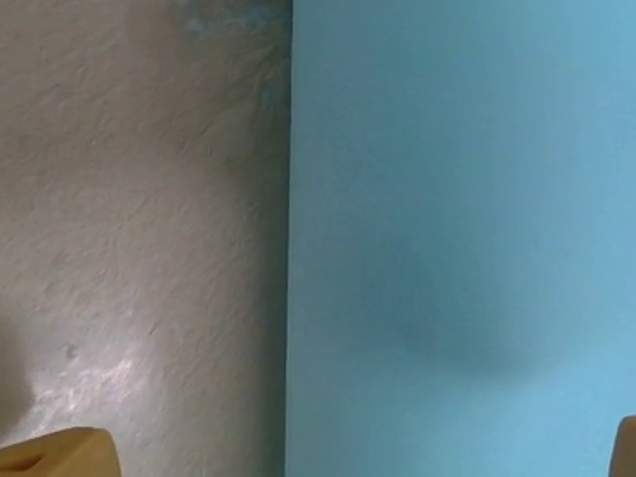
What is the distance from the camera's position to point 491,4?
9.1 cm

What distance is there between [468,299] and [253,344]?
47 millimetres

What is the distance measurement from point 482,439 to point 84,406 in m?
0.064

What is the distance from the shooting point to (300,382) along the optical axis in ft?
0.397

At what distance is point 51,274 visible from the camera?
101 mm

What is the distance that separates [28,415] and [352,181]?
0.197ft

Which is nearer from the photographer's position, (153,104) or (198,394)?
(153,104)

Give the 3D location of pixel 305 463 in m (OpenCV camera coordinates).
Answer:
(-0.002, 0.041, 0.124)

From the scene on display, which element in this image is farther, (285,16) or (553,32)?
(285,16)

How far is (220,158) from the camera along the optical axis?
0.380ft

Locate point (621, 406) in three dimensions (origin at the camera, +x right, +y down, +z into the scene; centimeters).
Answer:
(5.3, 2.9, 11.6)

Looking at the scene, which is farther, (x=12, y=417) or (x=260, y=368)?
(x=260, y=368)

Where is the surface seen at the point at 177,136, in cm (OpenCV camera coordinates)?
(-2.2, -1.7, 10.9)

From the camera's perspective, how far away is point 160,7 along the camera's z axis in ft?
0.333

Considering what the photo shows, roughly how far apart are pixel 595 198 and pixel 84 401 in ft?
0.283

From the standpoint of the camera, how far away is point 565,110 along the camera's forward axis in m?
0.096

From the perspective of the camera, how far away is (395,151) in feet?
0.327

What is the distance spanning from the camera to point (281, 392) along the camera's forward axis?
14.1 cm

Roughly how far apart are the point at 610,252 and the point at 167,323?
0.244 feet

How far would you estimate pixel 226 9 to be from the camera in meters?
0.109

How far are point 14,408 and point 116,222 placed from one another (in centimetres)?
3.1
